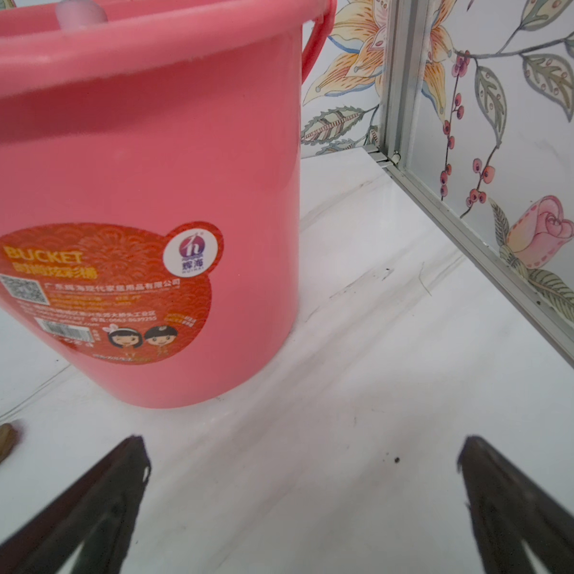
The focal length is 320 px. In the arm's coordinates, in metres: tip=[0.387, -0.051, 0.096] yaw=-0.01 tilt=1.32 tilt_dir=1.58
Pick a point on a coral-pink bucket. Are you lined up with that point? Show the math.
Coral-pink bucket: at (100, 148)
Where the gripper would land if lowered straight down: (316, 538)
Offset right in the picture ~ -0.053 m
Offset up in the picture ~ 0.051 m
Picture right, in the arm's axes = (cos(yaw), sin(yaw)) = (cos(-0.01), sin(-0.01)) = (1.000, -0.010)
Picture up, in the arm's axes = (-sin(yaw), cos(yaw)) = (0.010, 1.000)
Move = offset right * picture right + offset up * picture up = -0.053 * (1.000, -0.010) + 0.051 * (0.010, 1.000) = (-0.052, 0.052) m
Target = tip + move = (0.387, -0.051) + (-0.052, 0.052) = (0.335, 0.001) m
Distance to move = sqrt((-0.052)**2 + 0.052**2) = 0.074 m
Lined up (within 0.02 m)? 0.074 >= 0.02, so no
